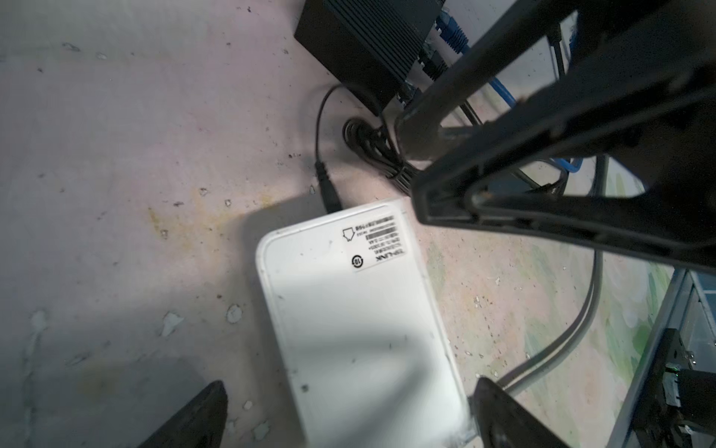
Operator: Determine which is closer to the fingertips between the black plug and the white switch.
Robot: white switch
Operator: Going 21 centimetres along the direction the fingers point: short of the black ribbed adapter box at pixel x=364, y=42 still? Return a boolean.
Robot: false
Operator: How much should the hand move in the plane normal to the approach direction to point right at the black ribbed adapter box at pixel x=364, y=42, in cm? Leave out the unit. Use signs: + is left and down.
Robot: [-1.1, -11.9]
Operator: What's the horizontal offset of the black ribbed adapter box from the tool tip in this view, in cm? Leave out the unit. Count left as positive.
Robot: -1.1
